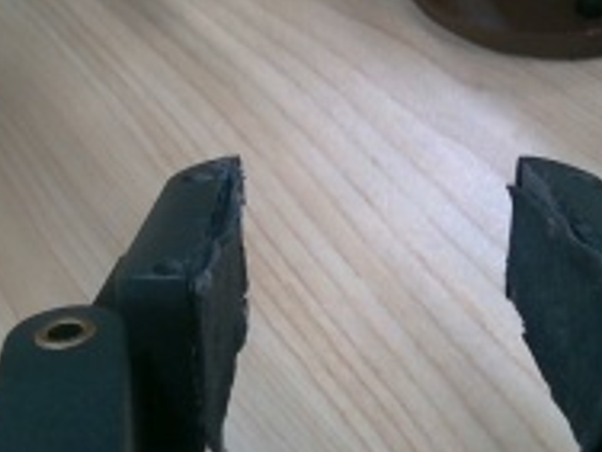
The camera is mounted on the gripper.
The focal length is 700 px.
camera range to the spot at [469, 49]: 0.189 m
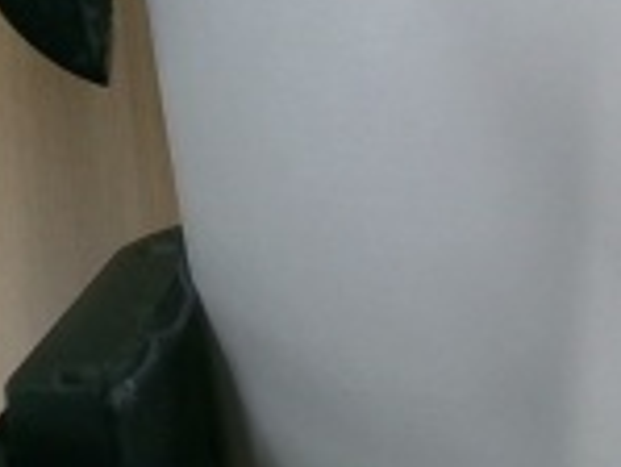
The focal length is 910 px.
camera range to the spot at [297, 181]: 0.063 m
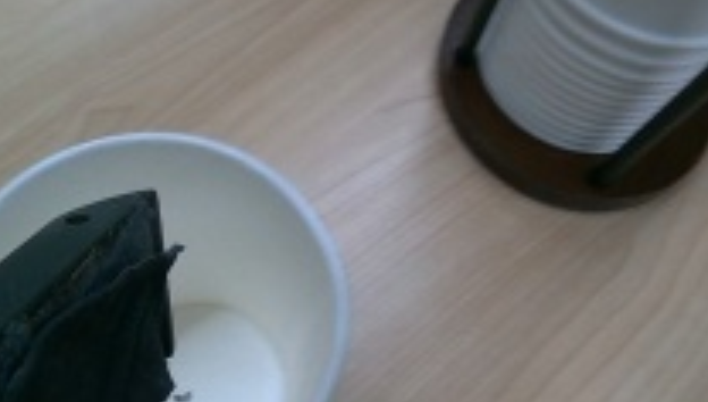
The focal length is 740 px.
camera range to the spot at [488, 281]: 0.244 m
